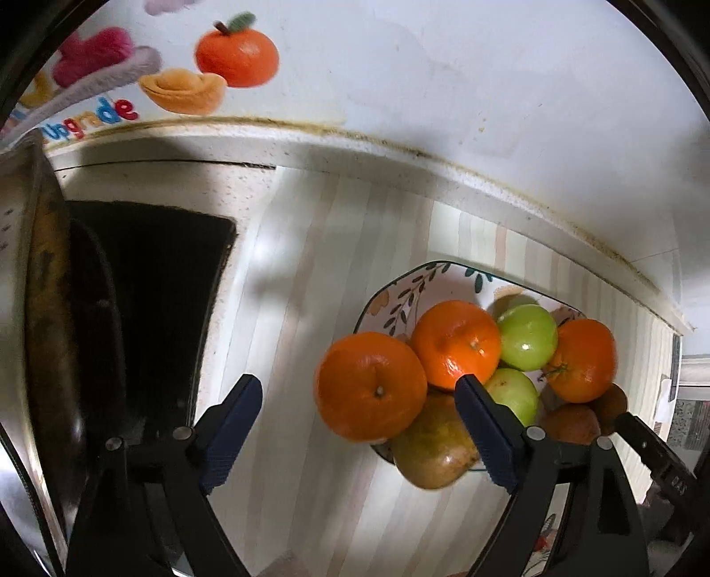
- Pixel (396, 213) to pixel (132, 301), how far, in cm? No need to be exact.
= 25
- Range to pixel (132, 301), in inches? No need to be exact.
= 7
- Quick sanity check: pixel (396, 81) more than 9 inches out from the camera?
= no
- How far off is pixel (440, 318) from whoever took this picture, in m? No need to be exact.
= 0.17
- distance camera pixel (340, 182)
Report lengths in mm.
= 222
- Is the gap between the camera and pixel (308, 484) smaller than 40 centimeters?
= yes
